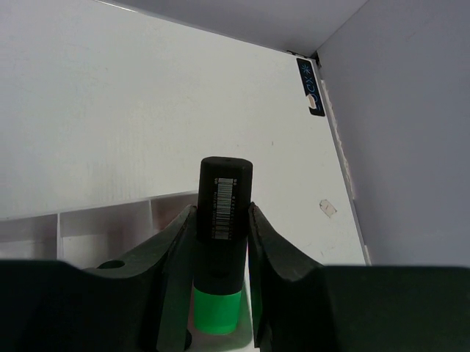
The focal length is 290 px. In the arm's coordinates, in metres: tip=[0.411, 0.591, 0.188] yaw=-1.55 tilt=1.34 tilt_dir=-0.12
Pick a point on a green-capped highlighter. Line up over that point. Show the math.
Green-capped highlighter: at (224, 198)
Going straight down, the gripper lands at: (223, 212)
Offset right in the image ≈ -0.008 m
Offset up in the image ≈ 0.000 m
Image right, in the arm's axes = (cos(yaw), sin(yaw)) = (cos(-1.55), sin(-1.55)) = (0.021, -1.000)
Image up, in the arm's axes = (-sin(yaw), cos(yaw)) = (1.000, 0.021)
Move = offset right × image right + offset up × image up = -0.008 × (0.021, -1.000) + 0.000 × (1.000, 0.021) = (0.000, 0.008) m
Target = tip + move = (0.411, 0.591) + (0.000, 0.008) = (0.411, 0.599) m
Length of the move = √(0.000² + 0.008²) = 0.008 m
Lined up before the move (within 0.02 m)? 0.008 < 0.02, so yes
